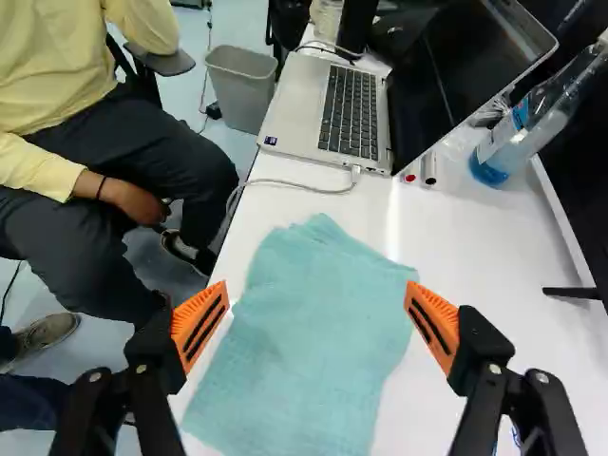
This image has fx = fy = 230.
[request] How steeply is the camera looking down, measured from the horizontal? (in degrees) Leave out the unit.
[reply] 59
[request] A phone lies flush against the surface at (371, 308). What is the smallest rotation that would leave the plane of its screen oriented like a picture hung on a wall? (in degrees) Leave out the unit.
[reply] 79
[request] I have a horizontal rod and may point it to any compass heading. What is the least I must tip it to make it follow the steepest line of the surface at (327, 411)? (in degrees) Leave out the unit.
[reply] 12
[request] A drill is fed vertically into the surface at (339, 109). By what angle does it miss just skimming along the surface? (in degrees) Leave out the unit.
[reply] 89
